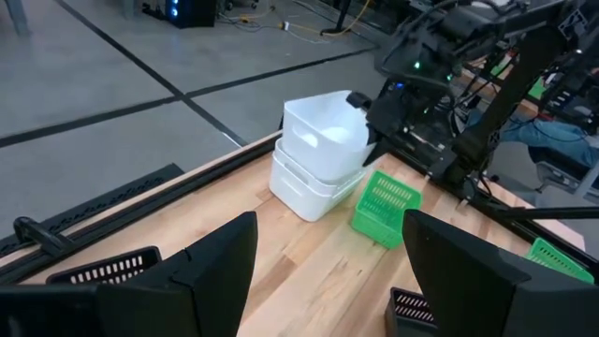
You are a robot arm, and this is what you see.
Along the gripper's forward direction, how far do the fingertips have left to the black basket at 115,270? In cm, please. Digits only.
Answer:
21.3
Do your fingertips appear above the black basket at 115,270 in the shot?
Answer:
yes
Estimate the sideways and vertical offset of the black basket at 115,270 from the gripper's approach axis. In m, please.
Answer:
left by 0.244; down by 0.189
